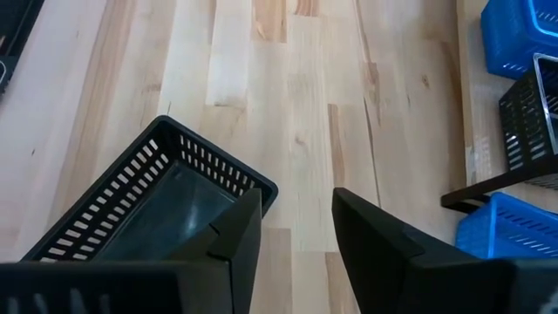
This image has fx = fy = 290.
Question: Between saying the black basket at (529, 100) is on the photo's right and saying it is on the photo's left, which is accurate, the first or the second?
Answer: the first

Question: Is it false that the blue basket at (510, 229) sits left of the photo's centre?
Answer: yes

